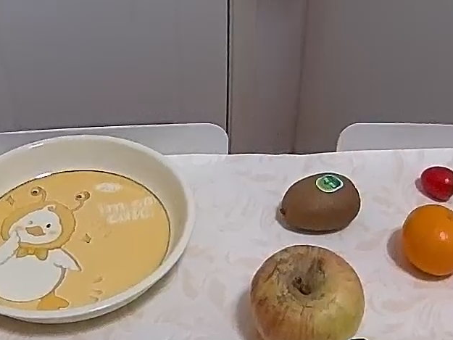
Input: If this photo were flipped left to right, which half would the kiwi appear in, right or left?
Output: Left
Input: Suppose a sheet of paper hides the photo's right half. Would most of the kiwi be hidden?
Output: Yes
